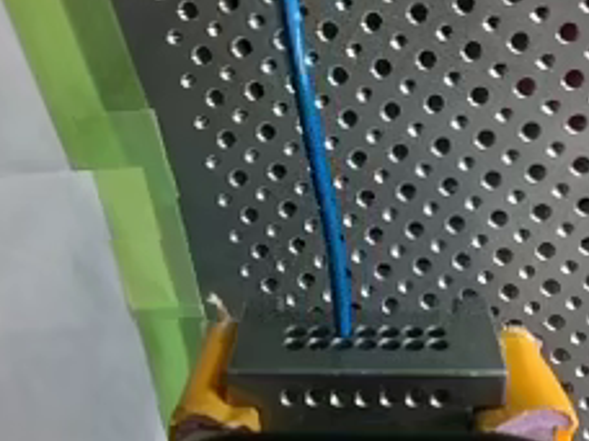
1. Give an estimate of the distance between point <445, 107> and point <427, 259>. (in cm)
It comes to 7.8 cm.
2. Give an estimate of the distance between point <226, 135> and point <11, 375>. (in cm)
It comes to 21.7 cm.
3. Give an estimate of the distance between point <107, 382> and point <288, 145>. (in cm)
It comes to 19.1 cm.
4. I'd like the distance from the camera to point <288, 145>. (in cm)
37.3 cm or so.
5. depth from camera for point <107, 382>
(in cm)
Approximately 46.3 cm.
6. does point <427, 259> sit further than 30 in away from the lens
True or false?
False
